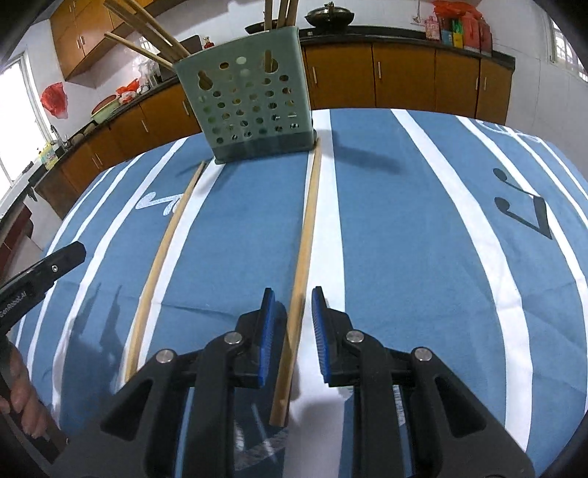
3D distance between the point at 424,187 and the point at 272,355: 0.184 meters
the point at 349,258 distance from the point at 334,373: 0.091 meters
distance between the point at 330,393 and the point at 109,279: 0.229 meters
